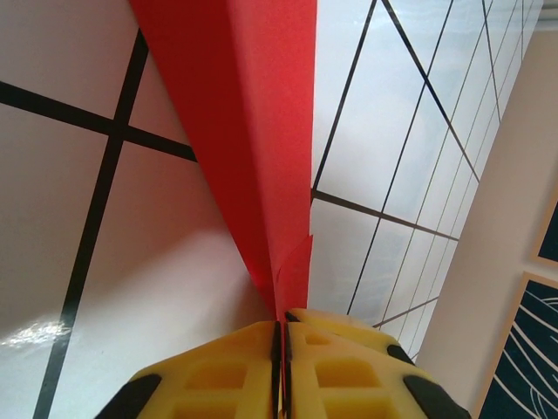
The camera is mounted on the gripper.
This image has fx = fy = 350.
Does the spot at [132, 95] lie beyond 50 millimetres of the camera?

Yes

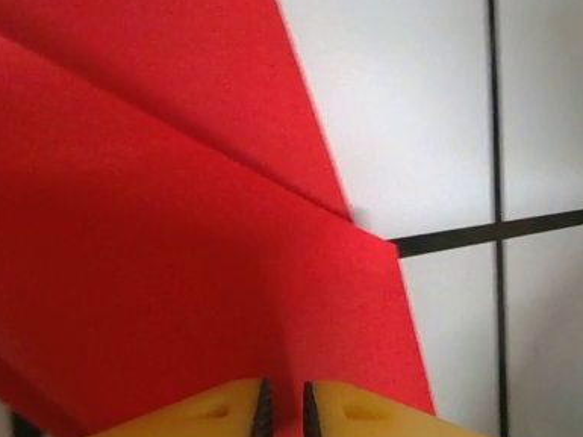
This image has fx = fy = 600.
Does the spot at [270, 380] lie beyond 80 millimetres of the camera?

Yes

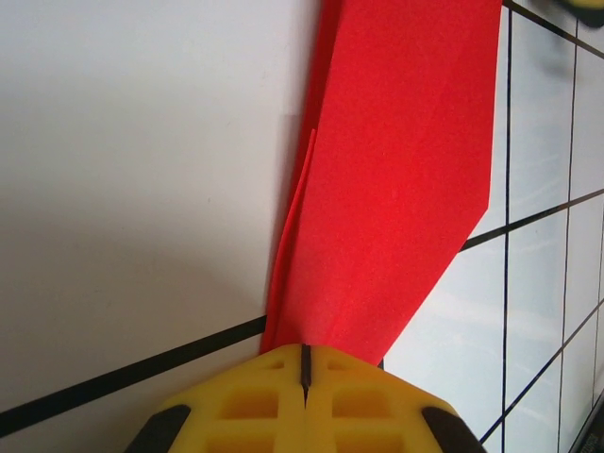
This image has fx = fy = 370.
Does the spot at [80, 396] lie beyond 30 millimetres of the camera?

Yes

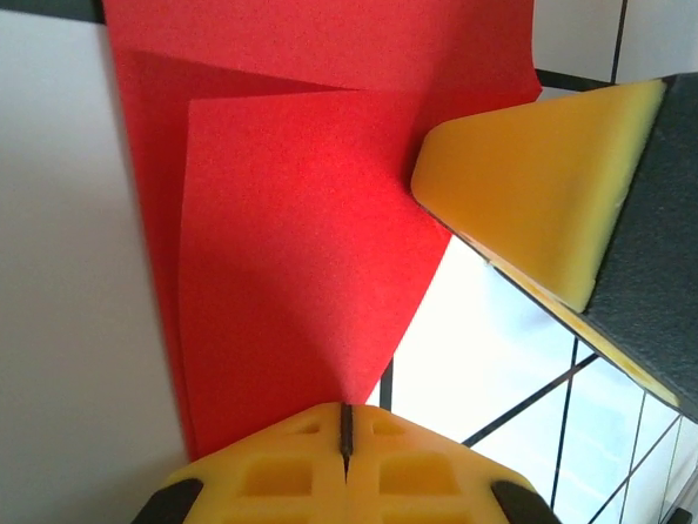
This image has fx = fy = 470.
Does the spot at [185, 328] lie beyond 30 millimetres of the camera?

Yes

